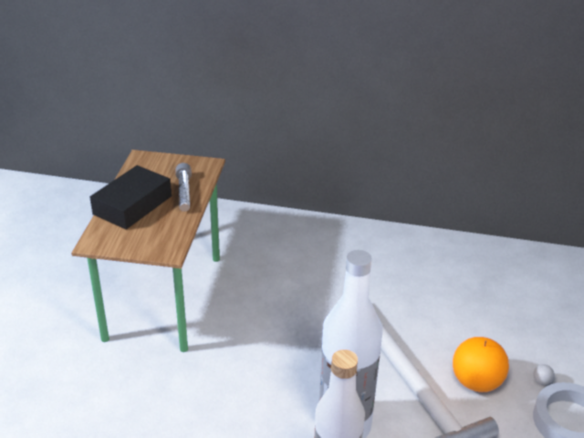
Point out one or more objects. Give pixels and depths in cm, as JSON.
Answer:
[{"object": "box", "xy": [130, 196], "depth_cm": 117.4}]

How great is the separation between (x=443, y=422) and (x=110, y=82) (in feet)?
2.74

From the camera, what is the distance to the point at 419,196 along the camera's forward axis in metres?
1.48

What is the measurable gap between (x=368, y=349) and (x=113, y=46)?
0.75m

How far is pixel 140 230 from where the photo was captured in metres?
1.17

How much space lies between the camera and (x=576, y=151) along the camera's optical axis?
53.56 inches

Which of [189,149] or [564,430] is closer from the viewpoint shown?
[564,430]

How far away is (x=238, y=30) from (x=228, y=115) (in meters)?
0.17

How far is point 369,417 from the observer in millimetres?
1095

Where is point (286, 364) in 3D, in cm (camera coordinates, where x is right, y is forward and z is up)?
(-0.8, 122.5, -22.1)

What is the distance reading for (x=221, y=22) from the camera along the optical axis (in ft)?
4.44

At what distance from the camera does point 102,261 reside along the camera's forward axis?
1.41 metres

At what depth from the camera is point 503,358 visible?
1.16 metres

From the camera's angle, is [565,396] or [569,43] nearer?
[565,396]

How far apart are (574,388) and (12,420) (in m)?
0.80

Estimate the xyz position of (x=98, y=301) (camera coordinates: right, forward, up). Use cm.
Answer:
(-29.0, 120.4, -12.3)

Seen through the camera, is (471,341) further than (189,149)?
No

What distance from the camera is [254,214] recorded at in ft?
5.03
